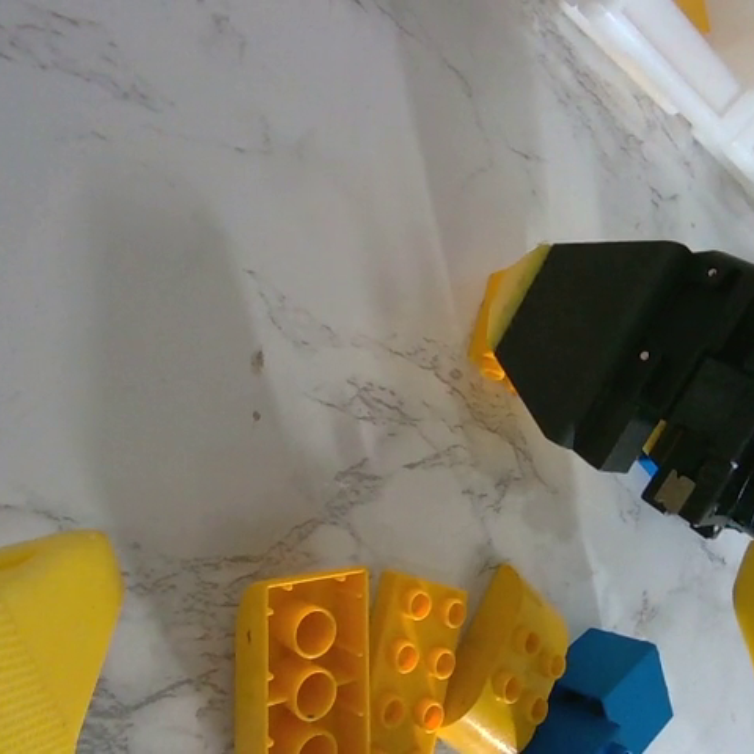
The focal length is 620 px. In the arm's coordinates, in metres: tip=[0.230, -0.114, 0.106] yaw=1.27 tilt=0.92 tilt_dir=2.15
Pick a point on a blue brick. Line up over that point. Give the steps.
Blue brick: at (611, 691)
Where the gripper would land: (202, 517)
Error right in the image ≈ 0.140 m
Error up in the image ≈ -0.067 m
Image right, in the arm's axes = (cos(yaw), sin(yaw)) = (cos(1.27), sin(1.27)) = (0.296, 0.955)
Image up, in the arm's axes = (-sin(yaw), cos(yaw)) = (-0.955, 0.296)
Move = error right × image right + error up × image up = 0.140 × (0.296, 0.955) + (-0.067) × (-0.955, 0.296) = (0.105, 0.114) m
Goal = tip + move = (0.230, -0.114) + (0.105, 0.114) = (0.335, 0.000) m
Length of the move = √(0.105² + 0.114²) = 0.155 m
Lined up to begin with (within 0.02 m)? 0.155 ≥ 0.02, so no
